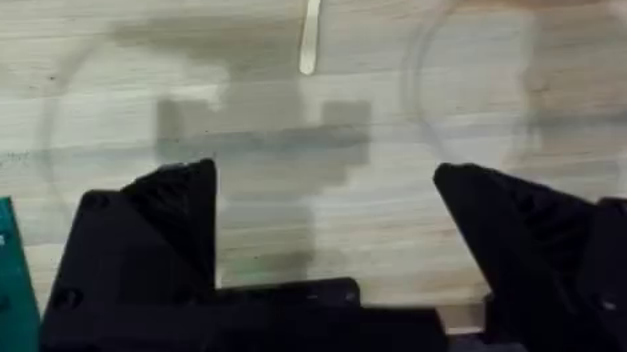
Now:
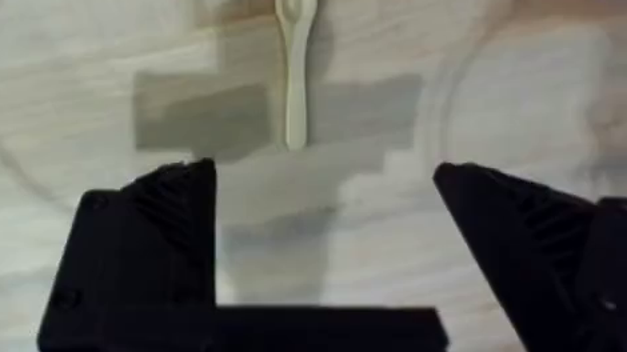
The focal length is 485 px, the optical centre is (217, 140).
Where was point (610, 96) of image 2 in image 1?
[541, 68]
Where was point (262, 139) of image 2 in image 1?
[281, 65]
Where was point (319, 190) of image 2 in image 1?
[319, 112]
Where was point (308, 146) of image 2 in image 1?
[315, 73]
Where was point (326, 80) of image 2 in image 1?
[332, 27]
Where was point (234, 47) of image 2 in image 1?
out of view
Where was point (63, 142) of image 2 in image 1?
[135, 46]
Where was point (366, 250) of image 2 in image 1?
[351, 168]
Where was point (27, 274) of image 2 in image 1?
[89, 148]
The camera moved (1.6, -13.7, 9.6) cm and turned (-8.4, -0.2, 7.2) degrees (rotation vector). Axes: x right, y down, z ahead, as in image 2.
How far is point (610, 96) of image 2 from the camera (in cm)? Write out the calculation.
Match in image 1: (541, 68)
Lens distortion: small
With the camera's turn undone = (541, 68) rotated by (8.4, 0.2, -7.2) degrees = (540, -50)
Parallax in y = -50 - 96 = -146 px
Pixels from centre = -50 - 140 = -190 px
Depth = (focal length * move down - pixels from centre * move ahead) / parallax = (485 * (-13.7) - (-190) * 9.6) / (-146) = (-6644.5 - (-1824)) / (-146) = -4820.5 / (-146) = 33.0 cm
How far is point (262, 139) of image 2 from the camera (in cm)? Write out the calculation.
Match in image 1: (281, 65)
Lens distortion: small
With the camera's turn undone = (281, 65) rotated by (8.4, 0.2, -7.2) degrees = (270, -18)
Parallax in y = -18 - 139 = -157 px
Pixels from centre = -18 - 140 = -158 px
Depth = (focal length * move down - pixels from centre * move ahead) / parallax = (485 * (-13.7) - (-158) * 9.6) / (-157) = (-6644.5 - (-1516.8)) / (-157) = -5127.7 / (-157) = 32.7 cm
